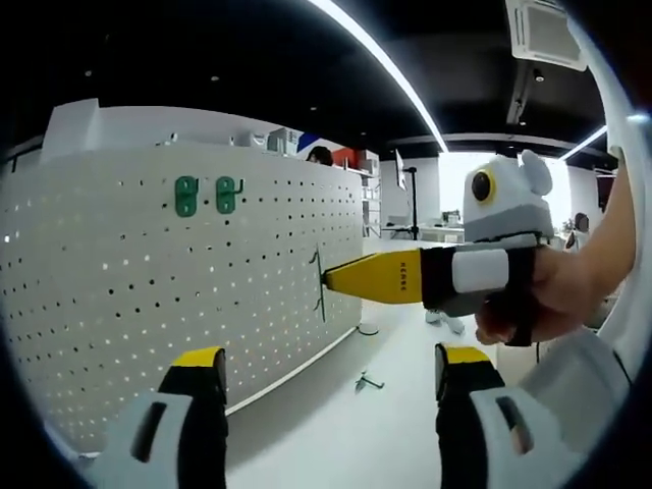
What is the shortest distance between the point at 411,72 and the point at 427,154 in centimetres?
323.3

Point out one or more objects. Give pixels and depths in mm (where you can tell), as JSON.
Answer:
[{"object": "white table", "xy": [336, 428], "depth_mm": 228}, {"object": "white pegboard mounting plate", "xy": [122, 285]}, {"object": "small loose hook", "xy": [373, 384], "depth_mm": 315}]

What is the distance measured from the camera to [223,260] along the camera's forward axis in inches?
9.33

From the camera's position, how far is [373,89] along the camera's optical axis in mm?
2481

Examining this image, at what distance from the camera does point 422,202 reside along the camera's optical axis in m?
5.221

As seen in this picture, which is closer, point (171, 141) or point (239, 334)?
point (239, 334)

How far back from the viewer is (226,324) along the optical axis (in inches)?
9.58

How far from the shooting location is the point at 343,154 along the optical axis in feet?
14.373

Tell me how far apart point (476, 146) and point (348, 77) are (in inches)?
156.25

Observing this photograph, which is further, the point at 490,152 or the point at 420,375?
the point at 490,152

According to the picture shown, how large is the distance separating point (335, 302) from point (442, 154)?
590.2 cm

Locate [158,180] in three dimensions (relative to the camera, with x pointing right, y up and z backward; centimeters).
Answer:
(-17.5, 7.0, -16.2)

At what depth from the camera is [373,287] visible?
0.337ft

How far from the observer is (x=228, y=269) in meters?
0.244

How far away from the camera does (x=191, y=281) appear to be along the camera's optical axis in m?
0.205

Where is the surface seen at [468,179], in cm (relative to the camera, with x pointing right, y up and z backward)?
(11.7, 5.8, -14.8)

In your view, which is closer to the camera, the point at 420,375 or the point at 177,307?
the point at 177,307

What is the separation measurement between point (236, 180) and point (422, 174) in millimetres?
5862
